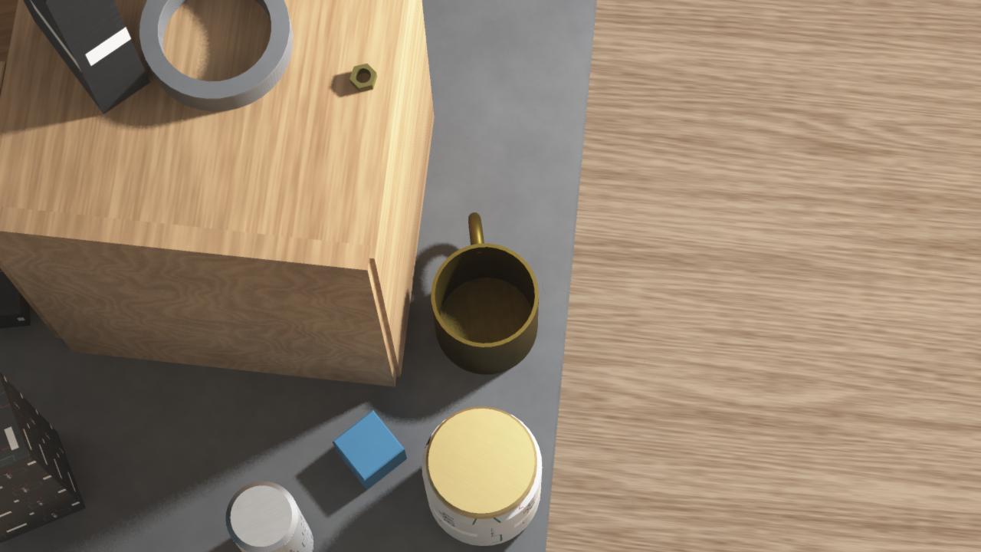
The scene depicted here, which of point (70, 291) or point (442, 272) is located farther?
point (442, 272)

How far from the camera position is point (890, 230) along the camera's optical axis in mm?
2596

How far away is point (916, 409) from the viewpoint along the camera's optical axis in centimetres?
253.6

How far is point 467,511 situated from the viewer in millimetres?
1614

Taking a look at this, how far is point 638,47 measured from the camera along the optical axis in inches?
104.87

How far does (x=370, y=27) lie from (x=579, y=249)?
1.126 meters

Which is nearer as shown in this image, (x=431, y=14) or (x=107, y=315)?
(x=107, y=315)

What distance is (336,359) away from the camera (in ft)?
5.562

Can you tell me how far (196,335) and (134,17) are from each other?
0.284 meters

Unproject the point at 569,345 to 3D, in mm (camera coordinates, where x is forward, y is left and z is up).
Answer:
(2562, -91, -81)

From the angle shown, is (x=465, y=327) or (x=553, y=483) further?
(x=553, y=483)

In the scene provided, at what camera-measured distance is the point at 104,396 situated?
1.765 meters

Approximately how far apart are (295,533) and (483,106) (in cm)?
41.9

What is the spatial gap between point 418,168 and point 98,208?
1.112ft

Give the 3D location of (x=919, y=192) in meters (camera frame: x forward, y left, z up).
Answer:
(2.608, -0.508, 0.098)

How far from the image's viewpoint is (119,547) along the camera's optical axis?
1731 mm

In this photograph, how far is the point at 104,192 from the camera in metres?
1.461
